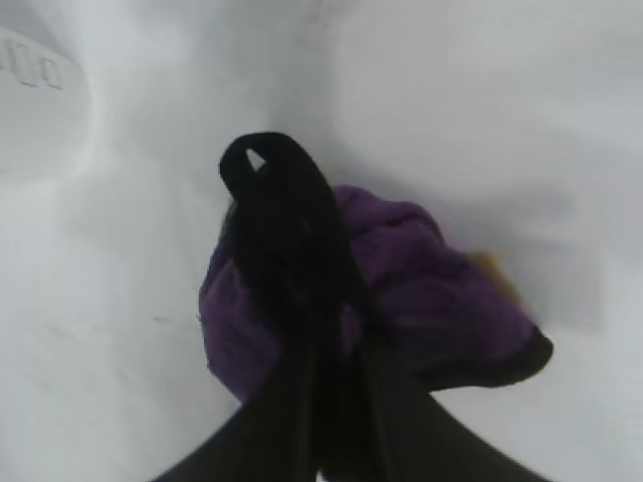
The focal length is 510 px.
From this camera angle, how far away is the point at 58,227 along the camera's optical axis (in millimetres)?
205

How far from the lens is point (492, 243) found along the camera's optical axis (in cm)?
15.8

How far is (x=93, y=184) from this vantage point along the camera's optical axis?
0.20 meters

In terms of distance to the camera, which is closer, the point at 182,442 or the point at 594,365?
the point at 594,365

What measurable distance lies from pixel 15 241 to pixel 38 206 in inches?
0.72

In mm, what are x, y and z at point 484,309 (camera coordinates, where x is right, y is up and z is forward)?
(40, -20, 128)

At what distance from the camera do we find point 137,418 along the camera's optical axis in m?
0.19

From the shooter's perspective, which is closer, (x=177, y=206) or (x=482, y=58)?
(x=482, y=58)

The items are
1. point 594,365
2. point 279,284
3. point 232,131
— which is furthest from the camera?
point 232,131

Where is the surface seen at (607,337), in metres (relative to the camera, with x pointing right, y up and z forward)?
(0.081, -0.031, 0.149)

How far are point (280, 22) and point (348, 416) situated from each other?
135mm

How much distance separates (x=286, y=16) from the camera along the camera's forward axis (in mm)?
179

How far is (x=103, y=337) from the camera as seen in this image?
0.650ft

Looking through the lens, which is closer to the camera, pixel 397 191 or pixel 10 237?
pixel 397 191

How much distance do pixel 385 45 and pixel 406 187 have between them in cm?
4.7

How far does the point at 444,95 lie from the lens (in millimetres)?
163

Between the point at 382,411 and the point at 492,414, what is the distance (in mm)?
91

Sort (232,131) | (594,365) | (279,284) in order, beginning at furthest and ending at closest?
1. (232,131)
2. (594,365)
3. (279,284)

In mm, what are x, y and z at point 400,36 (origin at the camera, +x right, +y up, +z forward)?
(24, 62, 167)

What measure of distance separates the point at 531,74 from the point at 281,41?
0.271 feet

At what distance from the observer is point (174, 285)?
19.0 cm

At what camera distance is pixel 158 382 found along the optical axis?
0.626 feet

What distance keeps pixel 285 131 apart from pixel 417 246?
0.231 feet
